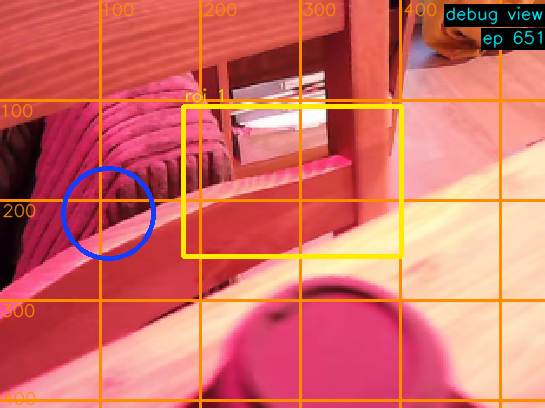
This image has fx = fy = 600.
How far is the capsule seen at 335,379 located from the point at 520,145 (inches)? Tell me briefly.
Somewhere around 55.5 in.
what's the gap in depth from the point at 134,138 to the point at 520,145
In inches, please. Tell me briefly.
Depth difference is 37.4 in.
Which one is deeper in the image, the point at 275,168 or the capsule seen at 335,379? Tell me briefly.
The point at 275,168 lies farther out.
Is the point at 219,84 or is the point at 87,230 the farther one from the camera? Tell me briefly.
The point at 219,84, it's more distant.
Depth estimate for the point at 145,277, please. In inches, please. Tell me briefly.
Roughly 13.2 in from the viewpoint.
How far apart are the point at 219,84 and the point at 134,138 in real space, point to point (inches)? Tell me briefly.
I'd say 24.4 in.
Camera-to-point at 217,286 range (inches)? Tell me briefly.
Roughly 14.7 in.
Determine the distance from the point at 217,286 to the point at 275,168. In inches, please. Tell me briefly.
My estimate is 33.6 in.
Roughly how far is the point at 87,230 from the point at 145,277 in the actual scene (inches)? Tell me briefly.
Just about 4.4 in.
